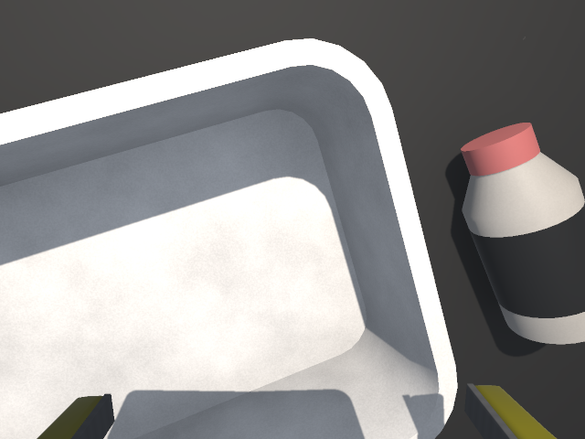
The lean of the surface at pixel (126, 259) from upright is 90°.
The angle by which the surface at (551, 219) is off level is 18°.
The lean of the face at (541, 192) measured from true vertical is 57°.
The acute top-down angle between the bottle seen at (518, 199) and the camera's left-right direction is 63°.
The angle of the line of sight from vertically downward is 13°.
